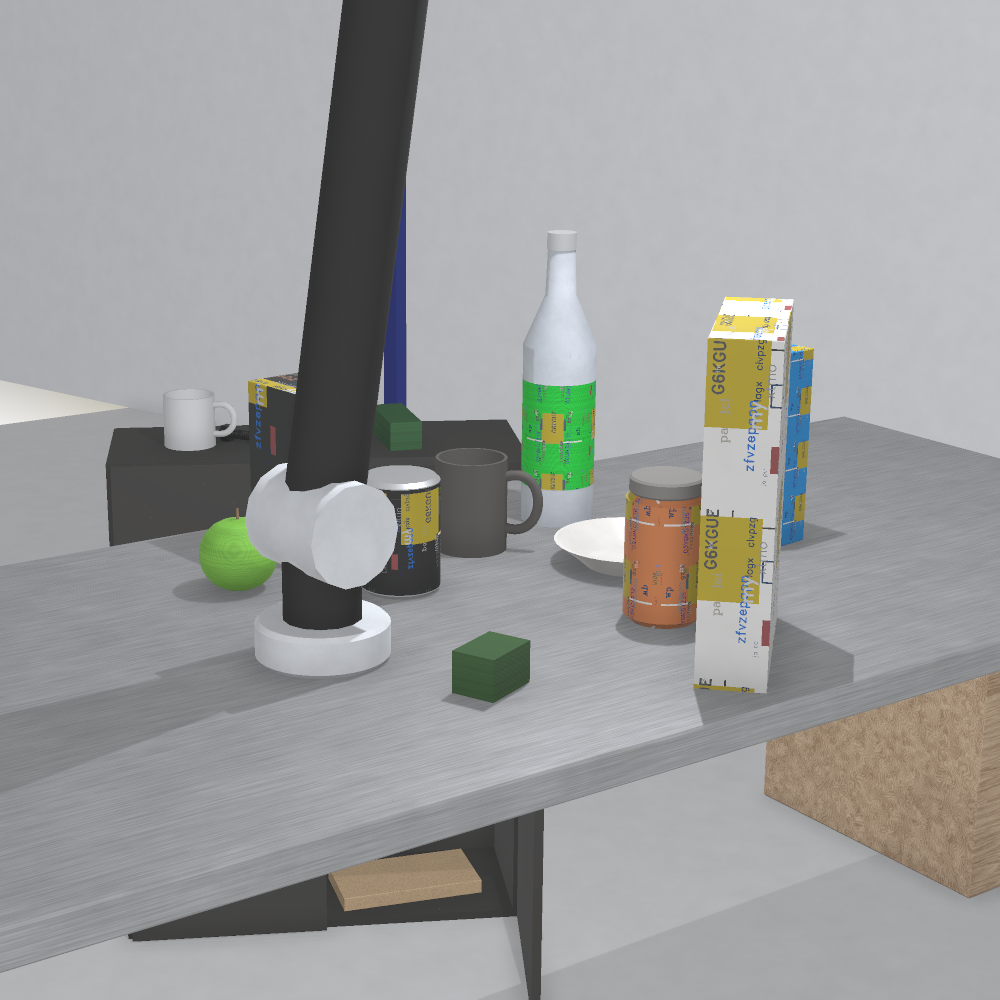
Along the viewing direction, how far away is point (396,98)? ~1.49 meters
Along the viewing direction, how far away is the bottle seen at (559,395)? ~1.93 meters
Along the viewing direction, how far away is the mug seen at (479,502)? ~1.85 meters
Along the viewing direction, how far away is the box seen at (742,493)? ~1.49 meters
